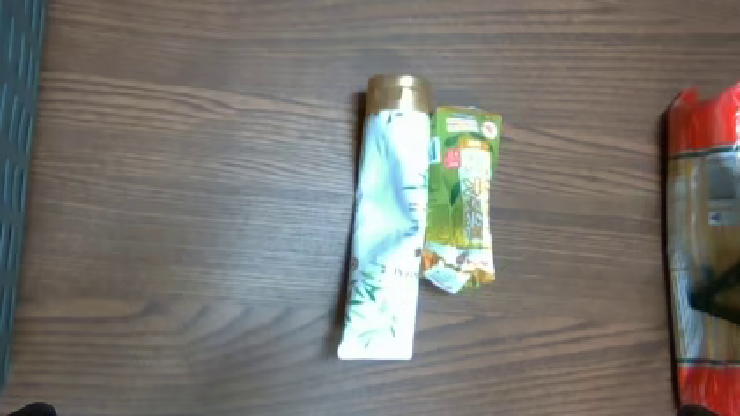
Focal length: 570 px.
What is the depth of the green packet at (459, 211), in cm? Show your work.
Physical size ≈ 13.9 cm
Edges: (456, 292), (465, 109)
Size in pixels = √((465 - 456)² + (292 - 109)²) = 183 px
Distance = focal length × physical size / size in pixels = 570 × 13.9 / 183 = 43.3 cm
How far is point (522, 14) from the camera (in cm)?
49.8
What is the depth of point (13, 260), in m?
0.36
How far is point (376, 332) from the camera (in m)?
0.41
